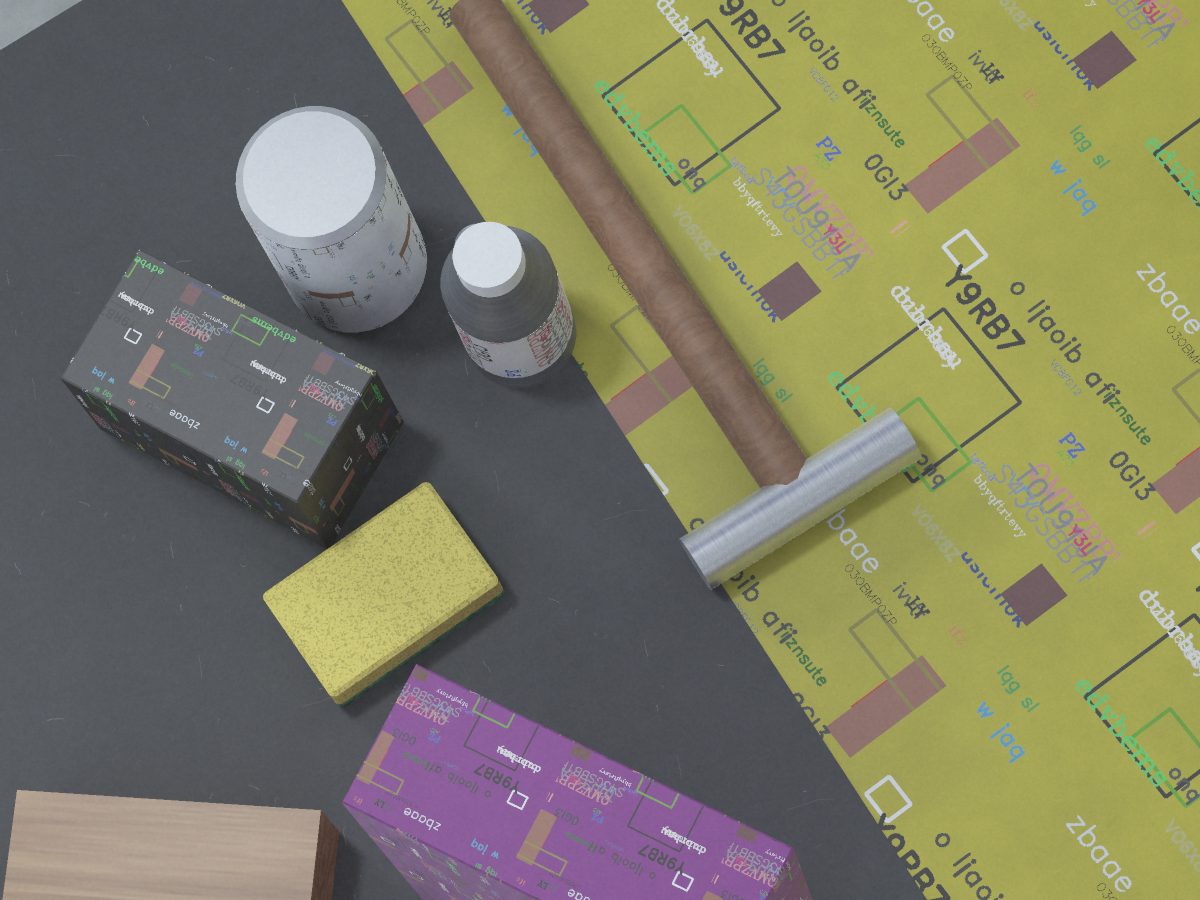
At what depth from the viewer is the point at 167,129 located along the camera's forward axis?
1.933 meters

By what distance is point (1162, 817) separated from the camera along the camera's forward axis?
178.6 cm

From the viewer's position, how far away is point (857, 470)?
71.65 inches

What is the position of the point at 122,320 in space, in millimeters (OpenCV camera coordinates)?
(-210, -57, 1824)

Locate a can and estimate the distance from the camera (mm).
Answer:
[332, 218], 1778 mm

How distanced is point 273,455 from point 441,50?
23.9 cm

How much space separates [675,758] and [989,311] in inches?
9.73

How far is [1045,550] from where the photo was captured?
182.6 cm

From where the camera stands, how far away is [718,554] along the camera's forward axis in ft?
5.957

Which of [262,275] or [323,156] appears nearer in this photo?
[323,156]

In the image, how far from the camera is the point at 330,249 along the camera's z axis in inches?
70.21

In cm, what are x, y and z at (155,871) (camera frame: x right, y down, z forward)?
(-19.1, 18.1, 178.3)

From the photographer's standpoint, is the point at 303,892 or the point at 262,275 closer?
the point at 303,892

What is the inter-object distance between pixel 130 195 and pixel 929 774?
0.461 metres

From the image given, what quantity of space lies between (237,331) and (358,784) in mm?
284

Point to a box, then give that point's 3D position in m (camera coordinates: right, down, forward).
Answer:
(234, 398), at (-0.159, -0.022, 1.808)

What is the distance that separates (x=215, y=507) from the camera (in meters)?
1.876

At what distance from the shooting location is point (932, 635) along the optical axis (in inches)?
71.69
